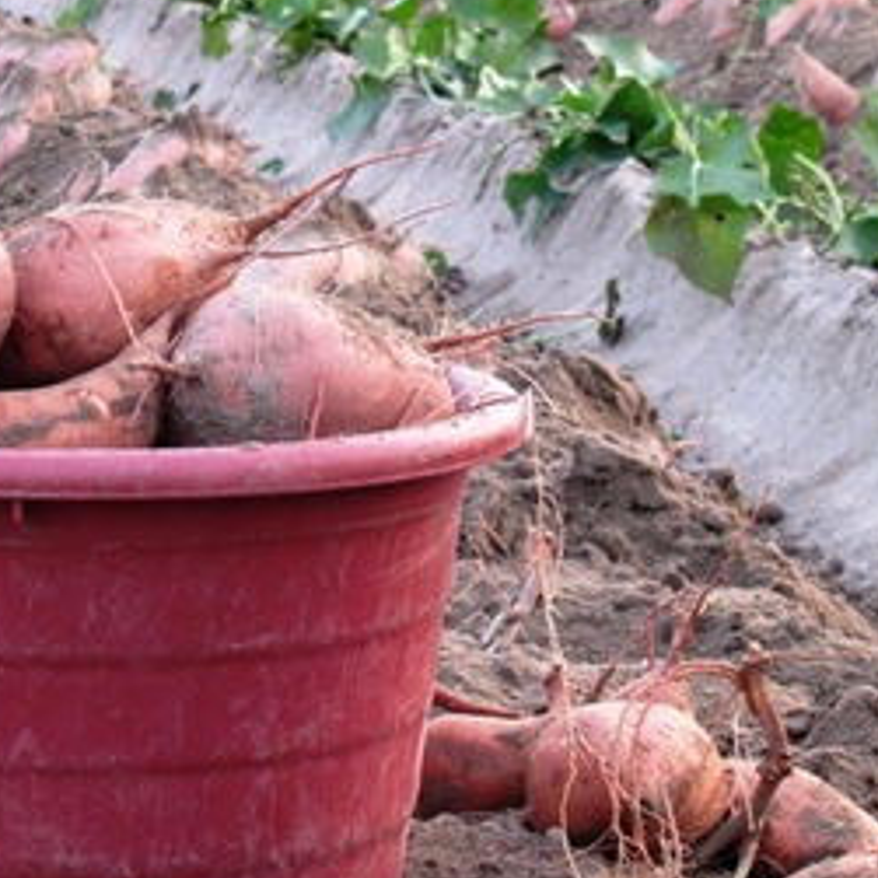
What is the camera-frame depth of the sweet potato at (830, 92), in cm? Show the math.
Edges: (791, 62), (858, 115)
Physical size parallel to the image plane ≈ 18.7 cm
Size in pixels = sqrt((858 - 791)^2 + (115 - 62)^2) = 85 px
Focal length ≈ 3140 px
Distance from the camera = focal length * physical size / size in pixels = 3140 * 18.7 / 85 = 690.8 cm
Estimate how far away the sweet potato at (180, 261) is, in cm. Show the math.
Edges: (0, 356), (390, 159)
Physical size parallel to the image plane ≈ 38.4 cm
Size in pixels = sqrt((390 - 0)^2 + (356 - 159)^2) = 437 px
Distance from the camera = focal length * physical size / size in pixels = 3140 * 38.4 / 437 = 275.9 cm
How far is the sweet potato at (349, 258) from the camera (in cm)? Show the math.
Edges: (242, 269), (430, 269)
Physical size parallel to the image plane ≈ 18.2 cm
Size in pixels = 430 - 242 = 188 px
Distance from the camera = focal length * physical size / size in pixels = 3140 * 18.2 / 188 = 304.0 cm
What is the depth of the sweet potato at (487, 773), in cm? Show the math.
Edges: (416, 816), (542, 720)
Physical size parallel to the image plane ≈ 16.1 cm
Size in pixels = sqrt((542 - 416)^2 + (816 - 720)^2) = 158 px
Distance from the camera = focal length * physical size / size in pixels = 3140 * 16.1 / 158 = 320.0 cm
